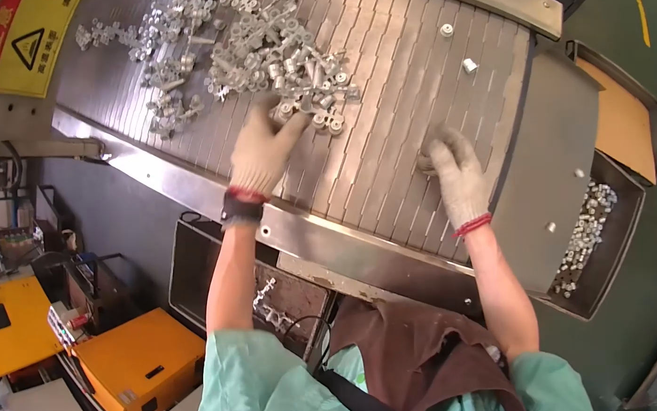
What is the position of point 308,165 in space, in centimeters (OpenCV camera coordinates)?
(-3.9, -7.7, 54.7)

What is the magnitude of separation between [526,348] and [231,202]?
1.577 ft

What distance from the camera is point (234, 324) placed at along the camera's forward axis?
35.1 cm

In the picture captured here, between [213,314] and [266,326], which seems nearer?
[213,314]

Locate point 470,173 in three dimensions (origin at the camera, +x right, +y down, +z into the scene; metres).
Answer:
(0.210, -0.044, 0.388)

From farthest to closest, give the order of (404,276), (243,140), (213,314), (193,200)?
1. (193,200)
2. (404,276)
3. (243,140)
4. (213,314)

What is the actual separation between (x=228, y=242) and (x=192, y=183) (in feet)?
0.909

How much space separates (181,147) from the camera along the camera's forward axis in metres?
0.618

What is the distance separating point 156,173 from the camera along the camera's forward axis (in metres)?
0.626

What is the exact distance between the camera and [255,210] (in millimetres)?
401

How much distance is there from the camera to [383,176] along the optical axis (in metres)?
0.509

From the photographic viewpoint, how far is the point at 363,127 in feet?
1.670

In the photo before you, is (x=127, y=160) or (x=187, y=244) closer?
(x=127, y=160)

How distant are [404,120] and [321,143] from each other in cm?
15.9

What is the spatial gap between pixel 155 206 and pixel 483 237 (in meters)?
2.274

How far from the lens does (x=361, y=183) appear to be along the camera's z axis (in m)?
0.520

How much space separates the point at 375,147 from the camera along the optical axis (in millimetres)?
506

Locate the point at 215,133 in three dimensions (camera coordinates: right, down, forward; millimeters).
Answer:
(-250, -155, 589)

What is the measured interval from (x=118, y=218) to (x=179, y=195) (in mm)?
2225

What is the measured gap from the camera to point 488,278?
0.374 meters

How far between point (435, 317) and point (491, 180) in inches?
11.05

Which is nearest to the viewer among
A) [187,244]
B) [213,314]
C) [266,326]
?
[213,314]

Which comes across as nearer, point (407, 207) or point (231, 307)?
point (231, 307)
